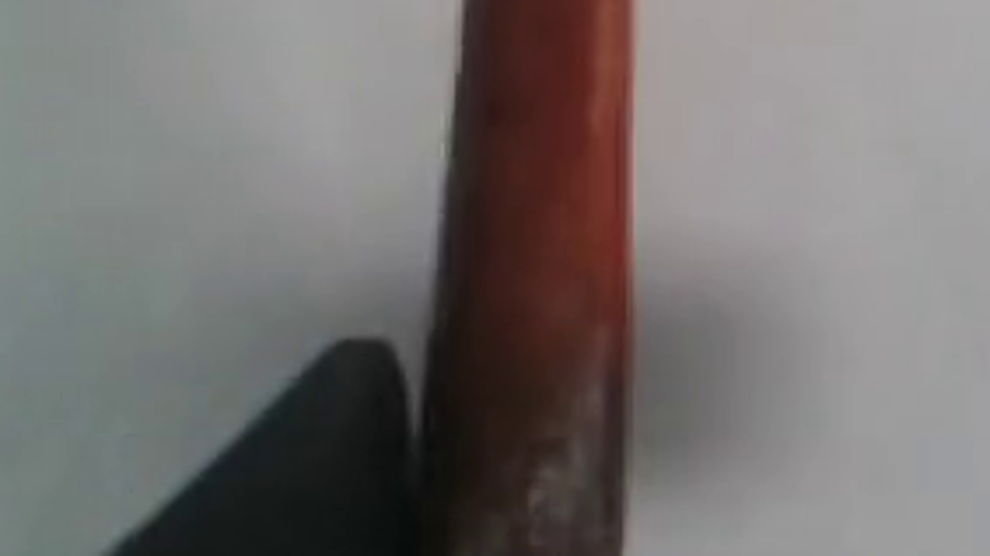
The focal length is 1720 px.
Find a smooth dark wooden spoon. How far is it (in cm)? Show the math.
Pixel: (526, 382)
Edge pixels: (463, 22), (630, 28)
Apparent span = sqrt((630 - 463)^2 + (28 - 22)^2) = 167 px
True span: about 1.0 cm
Distance = focal length * true span / apparent span = 1720 * 1.0 / 167 = 10.3 cm
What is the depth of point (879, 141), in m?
0.129
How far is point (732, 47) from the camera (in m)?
0.126
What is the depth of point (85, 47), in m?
0.125
